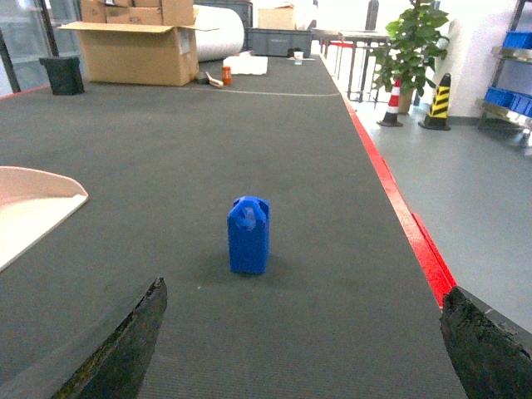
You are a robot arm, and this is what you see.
[INFO] the red strip seen at (440,278) left-right relation to gripper: right
[INFO] the red strip seen at (440,278) depth value (metres): 0.42
